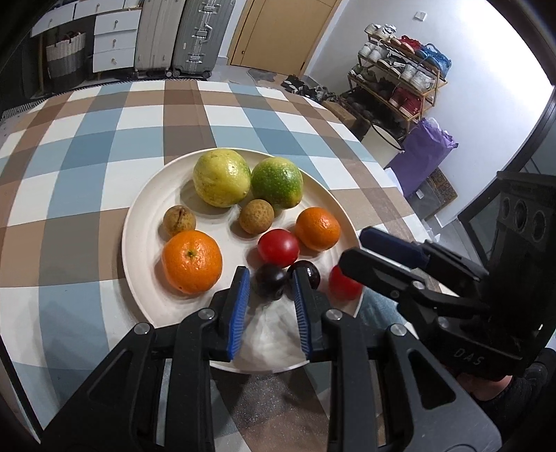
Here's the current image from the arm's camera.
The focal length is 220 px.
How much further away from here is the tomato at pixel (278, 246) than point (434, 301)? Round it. 0.07 m
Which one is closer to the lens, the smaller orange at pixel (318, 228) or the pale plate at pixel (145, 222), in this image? The pale plate
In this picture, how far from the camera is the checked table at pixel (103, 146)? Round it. 0.20 m
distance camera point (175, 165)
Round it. 0.19 m
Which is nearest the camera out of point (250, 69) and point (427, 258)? Point (427, 258)
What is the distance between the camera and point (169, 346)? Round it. 0.06 m
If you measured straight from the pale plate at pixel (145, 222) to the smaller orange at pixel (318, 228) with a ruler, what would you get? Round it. 0.16 m
